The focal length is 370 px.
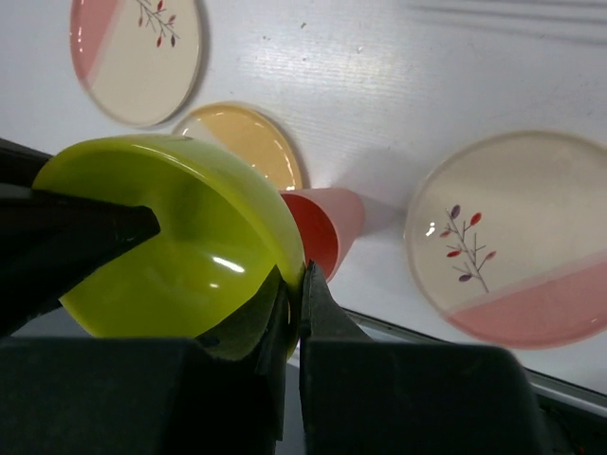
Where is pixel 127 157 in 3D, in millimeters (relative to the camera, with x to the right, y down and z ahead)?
(-71, -26, 144)

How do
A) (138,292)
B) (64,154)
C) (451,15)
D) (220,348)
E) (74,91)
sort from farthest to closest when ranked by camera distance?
(74,91) > (451,15) > (138,292) > (64,154) > (220,348)

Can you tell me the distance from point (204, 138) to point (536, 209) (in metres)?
0.371

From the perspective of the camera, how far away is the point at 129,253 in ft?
0.579

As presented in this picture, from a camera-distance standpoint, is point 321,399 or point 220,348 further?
point 220,348

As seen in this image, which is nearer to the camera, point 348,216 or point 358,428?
point 358,428

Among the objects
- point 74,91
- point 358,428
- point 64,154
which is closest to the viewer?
point 358,428

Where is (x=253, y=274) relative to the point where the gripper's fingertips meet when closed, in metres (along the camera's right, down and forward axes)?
(-0.022, 0.005, 0.030)

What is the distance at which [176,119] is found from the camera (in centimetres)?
47.3

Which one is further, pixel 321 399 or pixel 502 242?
pixel 502 242

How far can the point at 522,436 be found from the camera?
2.9cm

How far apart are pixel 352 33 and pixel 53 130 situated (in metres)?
0.477

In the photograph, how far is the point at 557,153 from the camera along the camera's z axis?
32.3 centimetres

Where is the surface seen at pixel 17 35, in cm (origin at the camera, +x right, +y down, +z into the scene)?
(-43.5, -28.2, 54.6)

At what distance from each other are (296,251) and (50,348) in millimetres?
99

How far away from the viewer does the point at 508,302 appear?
0.364 metres

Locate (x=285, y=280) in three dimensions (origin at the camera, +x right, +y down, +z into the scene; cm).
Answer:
(-0.8, 1.7, 11.9)

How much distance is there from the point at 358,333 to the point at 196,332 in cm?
12.0

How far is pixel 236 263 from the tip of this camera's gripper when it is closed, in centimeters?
4.7

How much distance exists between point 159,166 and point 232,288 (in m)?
0.067

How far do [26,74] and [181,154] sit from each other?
2.054ft

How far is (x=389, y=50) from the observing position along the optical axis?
0.362 m

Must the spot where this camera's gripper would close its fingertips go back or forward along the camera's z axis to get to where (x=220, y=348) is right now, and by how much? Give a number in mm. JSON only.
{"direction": "back", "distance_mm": 80}

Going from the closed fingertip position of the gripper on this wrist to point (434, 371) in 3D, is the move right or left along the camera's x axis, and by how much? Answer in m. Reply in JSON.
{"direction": "right", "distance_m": 0.016}

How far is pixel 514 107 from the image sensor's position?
33.3 cm

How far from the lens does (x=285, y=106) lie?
0.415 metres

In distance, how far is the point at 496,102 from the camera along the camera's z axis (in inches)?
13.30
